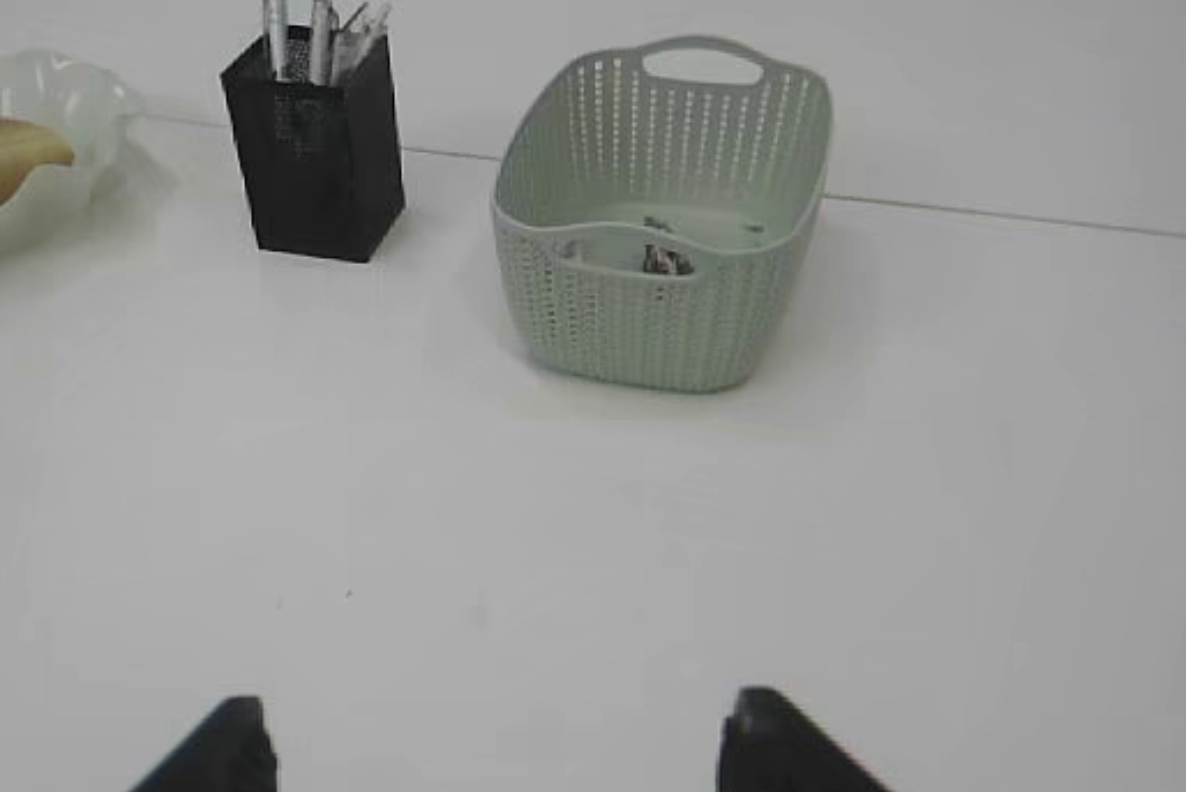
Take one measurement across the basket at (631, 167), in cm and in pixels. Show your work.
Physical span ≈ 16.0 cm
Opposite edges: (501, 172), (807, 243)
Span in the image = √((807 - 501)² + (243 - 172)²) = 314 px
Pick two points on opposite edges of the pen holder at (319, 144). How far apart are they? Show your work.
Physical span ≈ 13.2 cm
Opposite edges: (301, 28), (326, 257)
Span in the image = √((326 - 301)² + (257 - 28)²) = 230 px
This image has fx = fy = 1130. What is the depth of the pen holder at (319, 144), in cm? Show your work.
Depth = focal length · physical span / span in the image = 1130 · 13.2 / 230 = 64.9 cm
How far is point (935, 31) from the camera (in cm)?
87.6
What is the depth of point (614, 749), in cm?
42.5
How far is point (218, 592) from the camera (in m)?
0.489
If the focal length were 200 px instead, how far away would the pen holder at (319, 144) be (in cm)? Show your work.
Depth = focal length · physical span / span in the image = 200 · 13.2 / 230 = 11.5 cm
